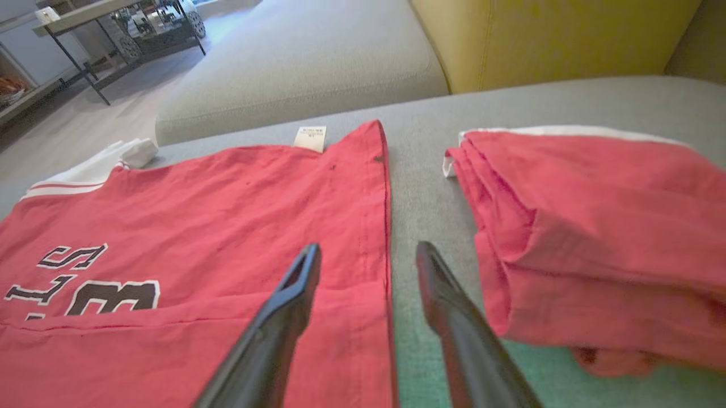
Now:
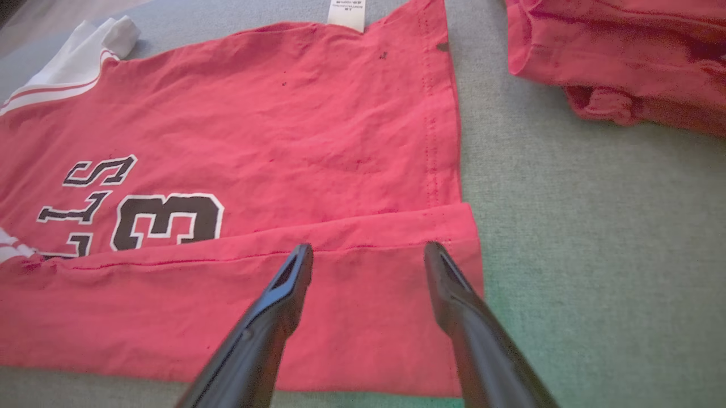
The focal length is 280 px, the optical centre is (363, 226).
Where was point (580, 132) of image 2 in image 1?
[587, 383]
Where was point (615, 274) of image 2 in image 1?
out of view
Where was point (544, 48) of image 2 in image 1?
[529, 306]
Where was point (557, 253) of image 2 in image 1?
out of view
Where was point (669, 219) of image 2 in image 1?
out of view
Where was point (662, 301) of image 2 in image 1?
out of view
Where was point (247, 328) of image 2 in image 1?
on the gripper
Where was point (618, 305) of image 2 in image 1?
out of view
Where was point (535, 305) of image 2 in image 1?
out of view
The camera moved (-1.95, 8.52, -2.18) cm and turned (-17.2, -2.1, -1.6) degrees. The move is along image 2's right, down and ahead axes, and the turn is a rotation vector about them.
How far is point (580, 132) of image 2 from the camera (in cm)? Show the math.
Same point in image 1: (587, 383)
Lens distortion: too large to triangulate
Estimated depth ≈ 15.1 cm
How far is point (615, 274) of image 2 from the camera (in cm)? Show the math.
Same point in image 1: out of view, so can't triangulate
Estimated depth ≈ 12.8 cm
